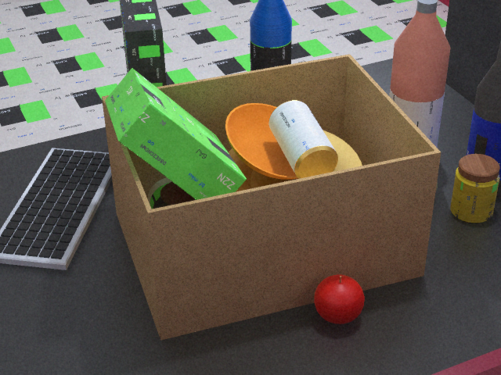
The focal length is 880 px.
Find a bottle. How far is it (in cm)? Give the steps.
Position in the image: (421, 69)
Opposite edges: (392, 68), (446, 75)
Size in the image = sqrt((446 - 392)^2 + (75 - 68)^2) = 54 px
True size ≈ 8.5 cm
Depth = focal length * true size / size in the image = 880 * 8.5 / 54 = 138.5 cm
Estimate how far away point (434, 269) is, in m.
1.317
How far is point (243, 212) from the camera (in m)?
1.124
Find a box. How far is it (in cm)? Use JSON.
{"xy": [171, 139], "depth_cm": 111.9}
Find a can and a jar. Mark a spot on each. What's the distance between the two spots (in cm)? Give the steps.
Can: at (302, 140), depth ≈ 124.5 cm
Jar: at (475, 188), depth ≈ 135.9 cm
Offset in the image plane ≈ 28.2 cm
Depth offset = 135.9 - 124.5 = 11.4 cm
Straight-line distance = sqrt(offset in the image plane^2 + depth offset^2) = sqrt(28.2^2 + 11.4^2) = 30.4 cm
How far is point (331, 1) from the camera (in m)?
3.645
